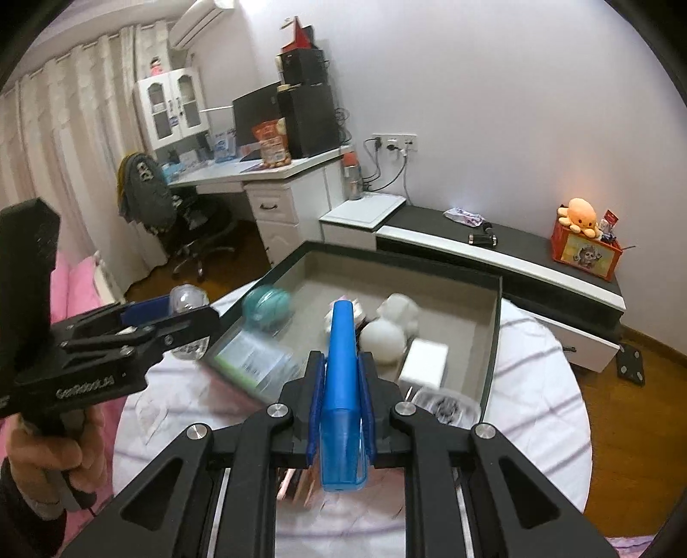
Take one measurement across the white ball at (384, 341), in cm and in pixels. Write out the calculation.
True size ≈ 4.7 cm
Edges: (366, 325), (401, 356)
Apparent size = √((401 − 366)² + (356 − 325)²) = 47 px
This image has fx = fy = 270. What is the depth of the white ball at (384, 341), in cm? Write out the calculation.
Depth = focal length × true size / apparent size = 270 × 4.7 / 47 = 27.0 cm
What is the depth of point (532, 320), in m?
0.282
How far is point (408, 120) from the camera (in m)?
1.063
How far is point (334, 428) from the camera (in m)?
0.090
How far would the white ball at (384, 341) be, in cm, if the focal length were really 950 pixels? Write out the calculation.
Depth = focal length × true size / apparent size = 950 × 4.7 / 47 = 95.0 cm
